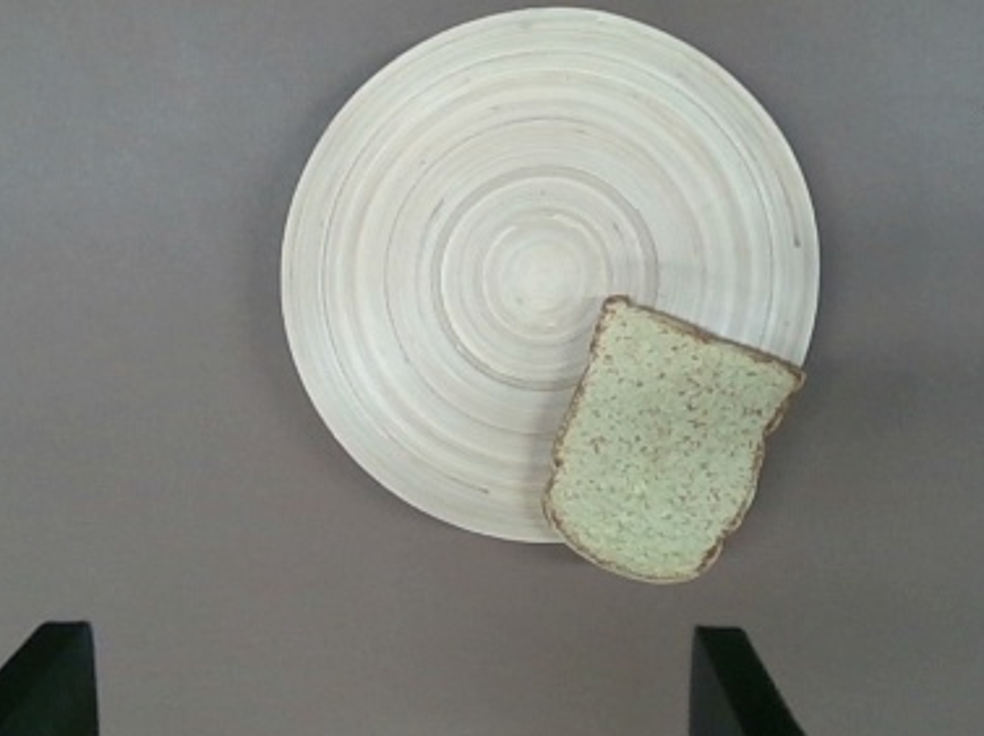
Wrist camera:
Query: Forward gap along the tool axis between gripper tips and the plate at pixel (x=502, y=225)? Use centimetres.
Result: 43.9 centimetres or so.
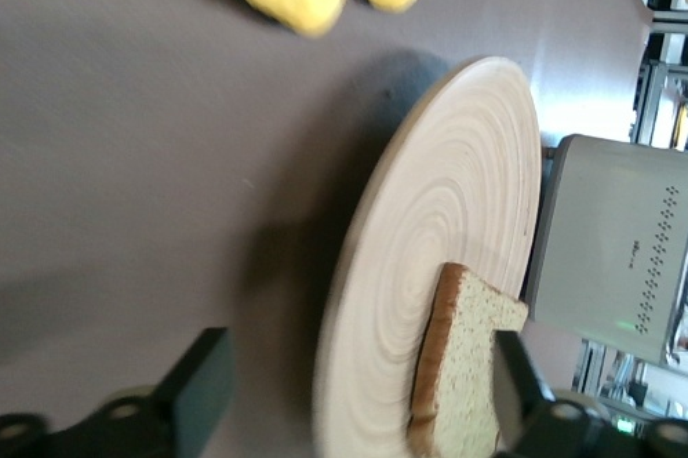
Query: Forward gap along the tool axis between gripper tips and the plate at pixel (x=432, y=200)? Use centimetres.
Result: 15.4 centimetres or so.
